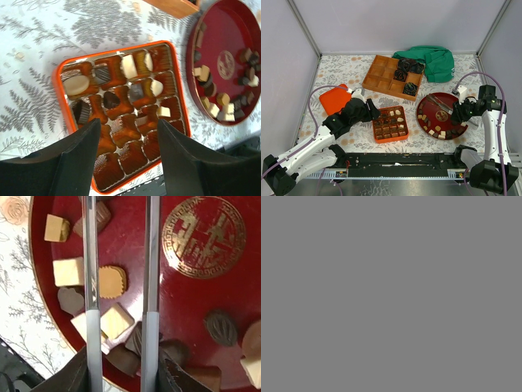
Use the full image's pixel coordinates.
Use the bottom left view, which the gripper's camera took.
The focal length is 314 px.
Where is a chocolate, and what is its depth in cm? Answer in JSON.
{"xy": [69, 272], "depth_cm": 28.3}
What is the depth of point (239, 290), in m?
0.271
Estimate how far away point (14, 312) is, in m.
0.322
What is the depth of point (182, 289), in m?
0.280
